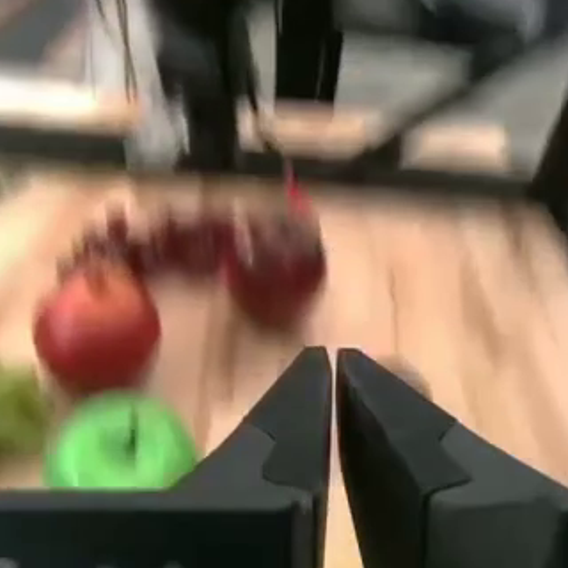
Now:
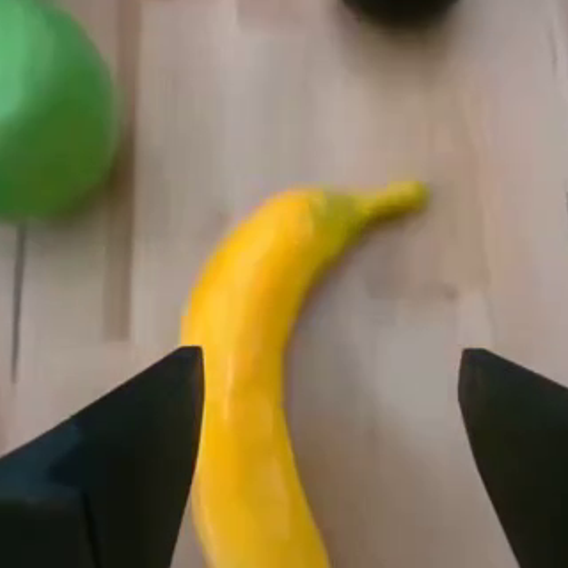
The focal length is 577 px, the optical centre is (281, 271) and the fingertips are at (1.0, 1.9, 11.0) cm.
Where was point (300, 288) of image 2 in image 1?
out of view
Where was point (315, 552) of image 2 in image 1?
out of view
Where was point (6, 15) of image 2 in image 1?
[161, 433]
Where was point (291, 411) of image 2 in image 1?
out of view
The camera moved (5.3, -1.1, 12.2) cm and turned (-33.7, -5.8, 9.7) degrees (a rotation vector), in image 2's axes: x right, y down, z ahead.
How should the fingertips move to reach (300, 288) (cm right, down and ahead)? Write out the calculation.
Same point in image 1: out of view, so can't triangulate
Depth by eye: about 19.4 cm
Right of the camera = (x - centre x) * depth / focal length = (300 - 281) * 19.4 / 577 = 0.6 cm
Down from the camera = (y - centre y) * depth / focal length = (288 - 271) * 19.4 / 577 = 0.6 cm
From the fingertips = (right, down, depth) - fingertips = (0.6, 0.6, 19.4) - (1.0, 1.9, 11.0) = (-0.4, -1.3, 8.4) cm
If I closed now, would that point be between the fingertips? no
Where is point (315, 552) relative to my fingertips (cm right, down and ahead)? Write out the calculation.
Same point in image 1: out of view, so can't triangulate
Depth by eye: about 16.9 cm
Right of the camera = (x - centre x) * depth / focal length = (315 - 281) * 16.9 / 577 = 1.0 cm
Down from the camera = (y - centre y) * depth / focal length = (552 - 271) * 16.9 / 577 = 8.2 cm
From the fingertips = (right, down, depth) - fingertips = (1.0, 8.2, 16.9) - (1.0, 1.9, 11.0) = (0.0, 6.3, 5.9) cm
If I closed now, would that point be between the fingertips? no
